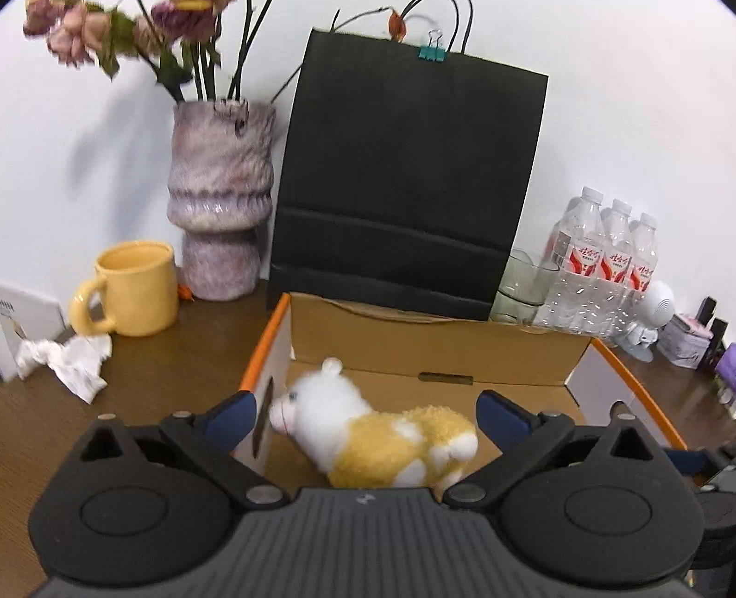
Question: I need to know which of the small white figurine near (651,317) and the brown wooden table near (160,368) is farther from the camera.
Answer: the small white figurine

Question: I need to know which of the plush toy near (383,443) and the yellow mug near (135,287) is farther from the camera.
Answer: the yellow mug

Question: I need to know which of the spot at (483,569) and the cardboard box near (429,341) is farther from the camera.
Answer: the cardboard box near (429,341)

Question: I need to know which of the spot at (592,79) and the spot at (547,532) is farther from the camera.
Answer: the spot at (592,79)

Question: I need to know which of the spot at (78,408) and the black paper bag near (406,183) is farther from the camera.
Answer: the black paper bag near (406,183)

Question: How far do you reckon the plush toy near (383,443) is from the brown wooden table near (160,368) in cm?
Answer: about 22.8 centimeters

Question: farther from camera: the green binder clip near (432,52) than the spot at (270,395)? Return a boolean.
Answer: true

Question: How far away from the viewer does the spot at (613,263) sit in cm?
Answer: about 41.4 centimeters

